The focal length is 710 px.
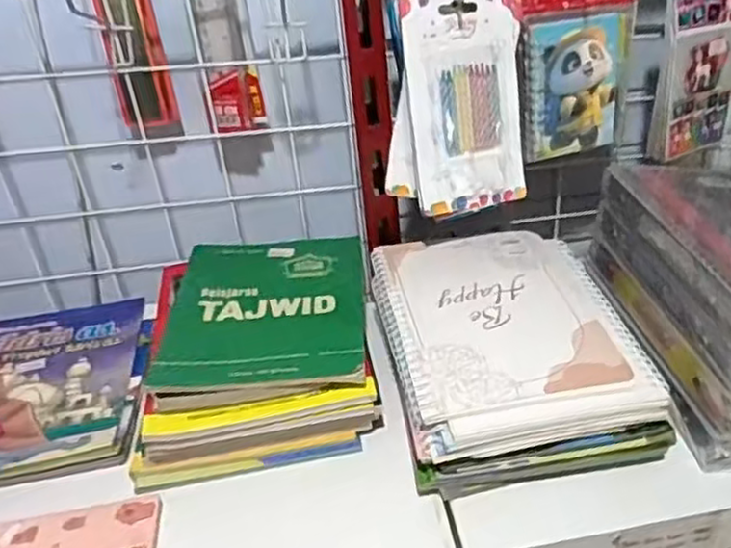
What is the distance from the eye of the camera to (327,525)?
462 millimetres

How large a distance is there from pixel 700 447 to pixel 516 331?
145mm

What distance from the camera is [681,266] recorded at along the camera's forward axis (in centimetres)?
46.5

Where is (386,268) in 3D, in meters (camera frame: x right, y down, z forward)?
(0.018, -0.004, 0.559)

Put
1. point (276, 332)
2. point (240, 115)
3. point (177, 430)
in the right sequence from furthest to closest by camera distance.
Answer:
1. point (240, 115)
2. point (276, 332)
3. point (177, 430)

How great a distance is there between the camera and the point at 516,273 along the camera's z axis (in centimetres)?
53.4

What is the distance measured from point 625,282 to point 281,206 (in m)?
0.343

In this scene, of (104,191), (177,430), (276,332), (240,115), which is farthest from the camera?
(104,191)

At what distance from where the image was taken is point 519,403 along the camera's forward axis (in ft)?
1.366

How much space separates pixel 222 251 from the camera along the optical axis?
0.614 m

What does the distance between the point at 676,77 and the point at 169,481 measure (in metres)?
0.497

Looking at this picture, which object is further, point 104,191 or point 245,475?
point 104,191

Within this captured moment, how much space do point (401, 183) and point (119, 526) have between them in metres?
0.292

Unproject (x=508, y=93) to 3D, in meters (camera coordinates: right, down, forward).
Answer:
(0.106, -0.134, 0.521)

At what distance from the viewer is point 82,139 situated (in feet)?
2.211

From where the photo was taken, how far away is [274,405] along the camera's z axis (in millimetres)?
470

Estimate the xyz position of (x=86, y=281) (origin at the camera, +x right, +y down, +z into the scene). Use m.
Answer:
(-0.271, 0.008, 0.752)

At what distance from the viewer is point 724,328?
412mm

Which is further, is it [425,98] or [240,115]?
[240,115]

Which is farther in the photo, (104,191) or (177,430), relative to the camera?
(104,191)

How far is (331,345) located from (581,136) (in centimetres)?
27.3

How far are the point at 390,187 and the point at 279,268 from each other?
0.374 feet

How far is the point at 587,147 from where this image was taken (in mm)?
588
